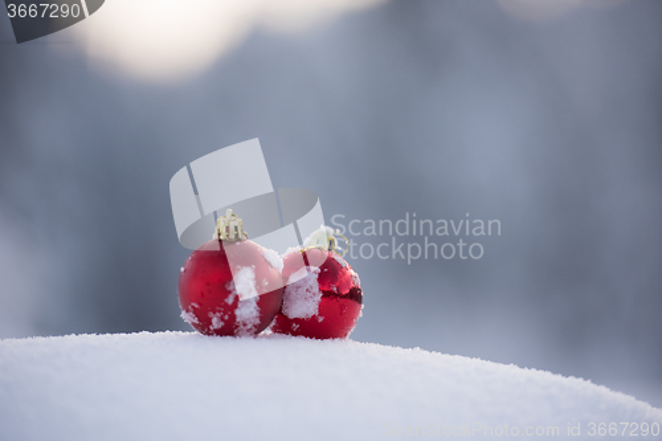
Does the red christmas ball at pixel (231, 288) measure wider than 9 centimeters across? no
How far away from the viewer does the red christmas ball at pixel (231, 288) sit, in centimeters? approx. 33.1 centimeters
